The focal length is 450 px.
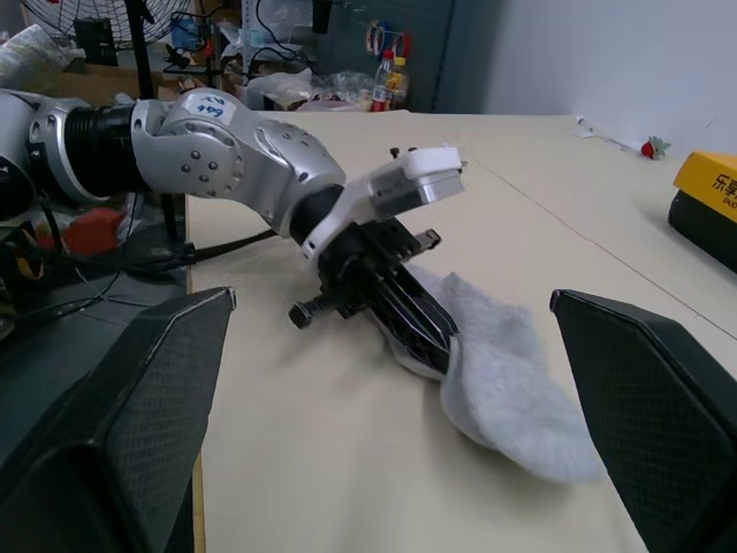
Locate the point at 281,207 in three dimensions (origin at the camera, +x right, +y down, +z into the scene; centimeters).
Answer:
(-5.7, -4.2, 29.4)

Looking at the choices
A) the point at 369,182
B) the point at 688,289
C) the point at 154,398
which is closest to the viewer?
the point at 154,398

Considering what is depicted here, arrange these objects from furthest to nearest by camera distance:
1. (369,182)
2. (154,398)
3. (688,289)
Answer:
1. (688,289)
2. (369,182)
3. (154,398)

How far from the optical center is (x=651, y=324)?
0.073 metres

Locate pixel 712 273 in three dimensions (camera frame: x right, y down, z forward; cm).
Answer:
(33.7, 0.1, 43.8)

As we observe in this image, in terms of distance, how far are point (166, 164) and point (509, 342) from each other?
24.1 cm

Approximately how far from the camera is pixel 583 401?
90 mm

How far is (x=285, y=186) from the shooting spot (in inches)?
11.23

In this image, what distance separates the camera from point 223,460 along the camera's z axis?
0.736 ft

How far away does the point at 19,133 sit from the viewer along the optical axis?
265mm

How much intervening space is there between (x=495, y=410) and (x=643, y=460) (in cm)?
17.7

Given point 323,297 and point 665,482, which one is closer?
point 665,482

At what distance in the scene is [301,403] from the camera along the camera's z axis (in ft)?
0.848

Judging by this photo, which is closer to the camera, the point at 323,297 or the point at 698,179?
the point at 323,297

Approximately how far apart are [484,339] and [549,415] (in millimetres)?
62

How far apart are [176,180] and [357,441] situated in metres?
0.190

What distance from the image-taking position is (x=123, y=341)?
6.9 centimetres

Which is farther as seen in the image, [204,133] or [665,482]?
[204,133]

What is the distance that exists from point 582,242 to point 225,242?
1.158ft

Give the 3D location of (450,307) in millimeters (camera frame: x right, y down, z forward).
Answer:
(58, 24, 319)

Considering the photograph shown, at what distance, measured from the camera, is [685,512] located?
61 millimetres

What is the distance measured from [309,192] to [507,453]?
187 millimetres

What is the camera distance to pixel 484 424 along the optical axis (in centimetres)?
23.1
